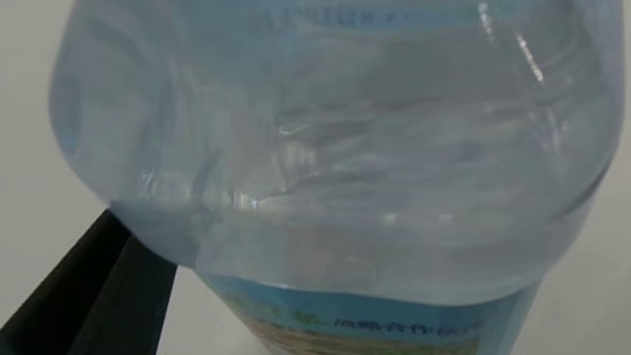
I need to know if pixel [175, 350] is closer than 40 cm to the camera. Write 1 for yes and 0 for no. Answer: 1
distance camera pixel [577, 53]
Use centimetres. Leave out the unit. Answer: 20.0
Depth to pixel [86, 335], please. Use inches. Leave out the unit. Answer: 3.1
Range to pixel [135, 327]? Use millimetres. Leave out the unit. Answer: 92
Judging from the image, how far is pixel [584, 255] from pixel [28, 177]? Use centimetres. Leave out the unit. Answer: 19.0
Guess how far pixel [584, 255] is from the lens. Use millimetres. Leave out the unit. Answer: 170
